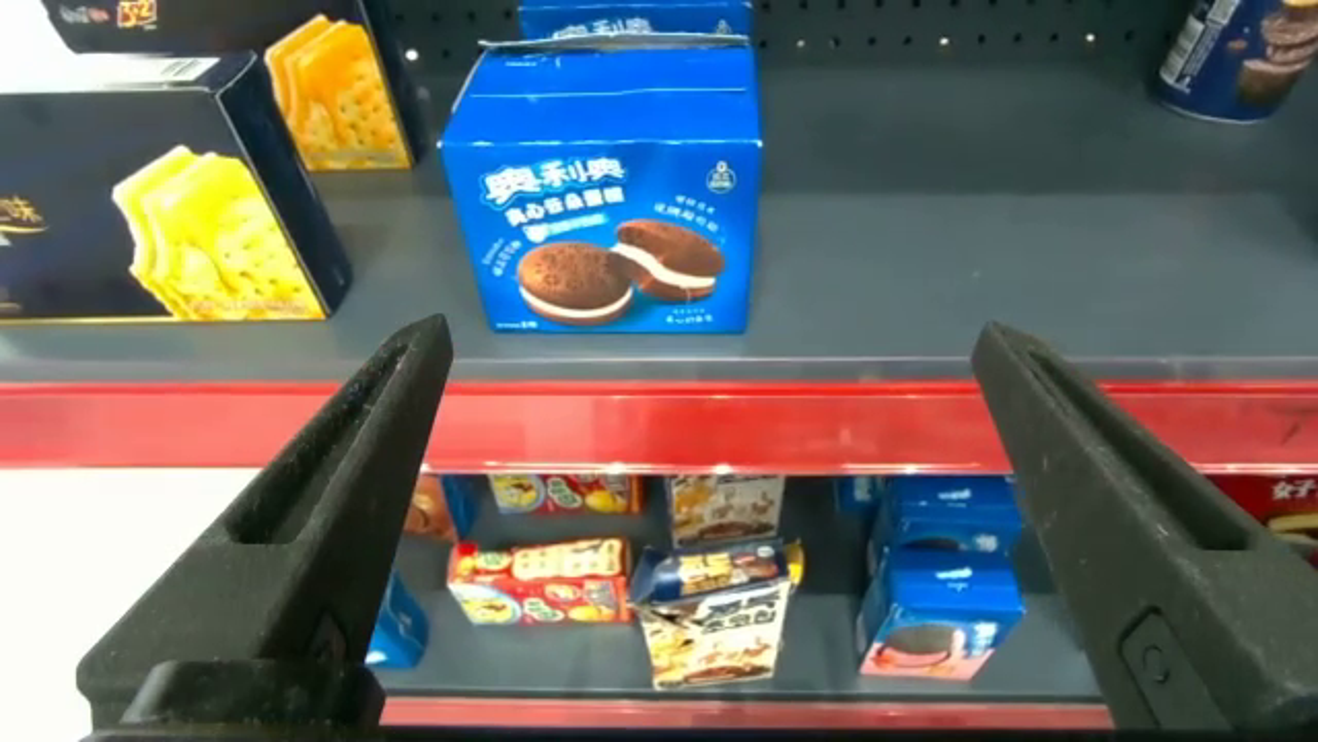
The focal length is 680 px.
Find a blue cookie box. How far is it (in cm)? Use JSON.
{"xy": [602, 137], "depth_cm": 20.4}
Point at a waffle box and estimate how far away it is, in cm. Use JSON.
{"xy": [167, 227], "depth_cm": 24.1}
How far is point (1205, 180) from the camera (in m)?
0.347
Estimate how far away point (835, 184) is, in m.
0.342
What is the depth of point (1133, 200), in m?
0.335
